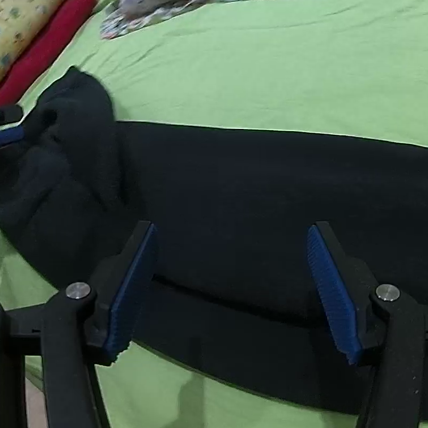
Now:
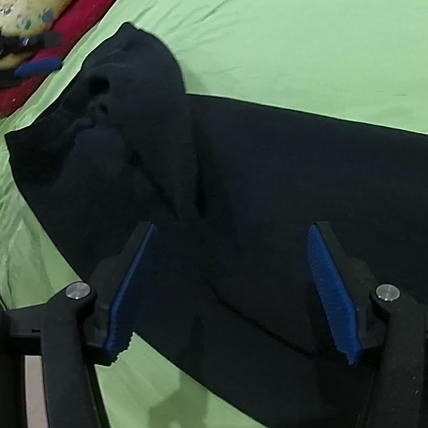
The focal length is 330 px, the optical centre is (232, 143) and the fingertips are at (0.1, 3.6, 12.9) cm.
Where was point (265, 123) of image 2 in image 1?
[180, 139]
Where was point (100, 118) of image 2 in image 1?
[52, 146]
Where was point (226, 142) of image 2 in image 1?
[143, 153]
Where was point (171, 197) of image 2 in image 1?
[108, 204]
